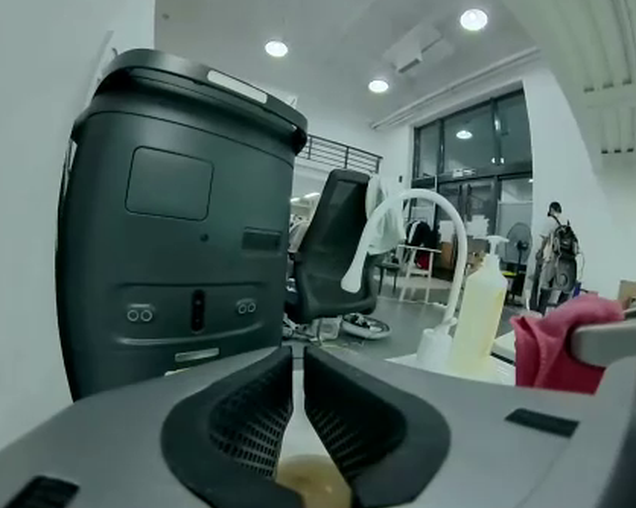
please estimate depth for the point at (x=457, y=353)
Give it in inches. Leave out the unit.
19.3
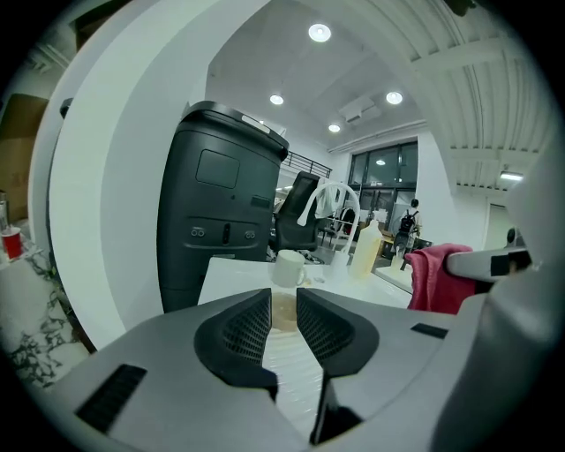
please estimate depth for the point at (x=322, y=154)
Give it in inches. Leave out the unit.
262.7
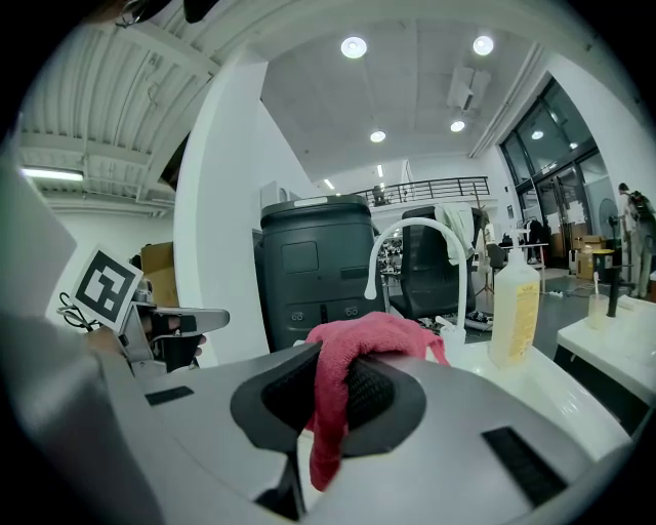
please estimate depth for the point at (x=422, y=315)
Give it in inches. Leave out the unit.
30.7
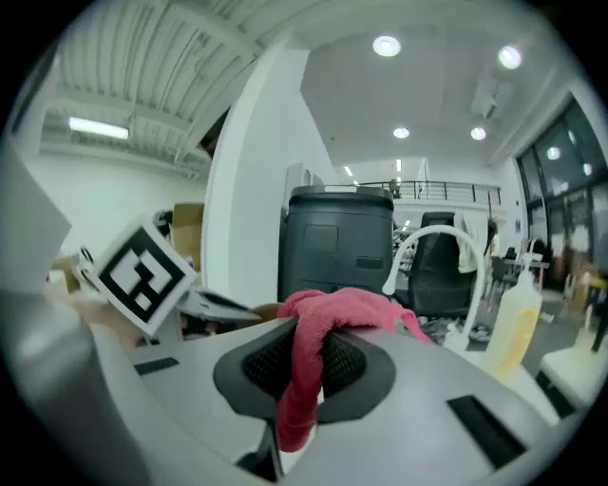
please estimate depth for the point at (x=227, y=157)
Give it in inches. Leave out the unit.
20.2
